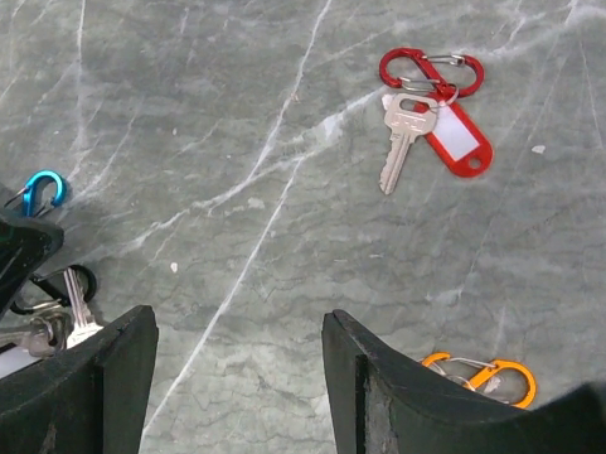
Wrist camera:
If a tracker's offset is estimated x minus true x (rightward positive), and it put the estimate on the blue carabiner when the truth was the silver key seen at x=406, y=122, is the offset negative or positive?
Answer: negative
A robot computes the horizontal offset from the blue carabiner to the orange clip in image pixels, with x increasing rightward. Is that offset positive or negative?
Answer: positive
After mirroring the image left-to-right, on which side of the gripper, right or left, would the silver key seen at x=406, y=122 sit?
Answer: left
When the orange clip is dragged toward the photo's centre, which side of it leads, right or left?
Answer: left
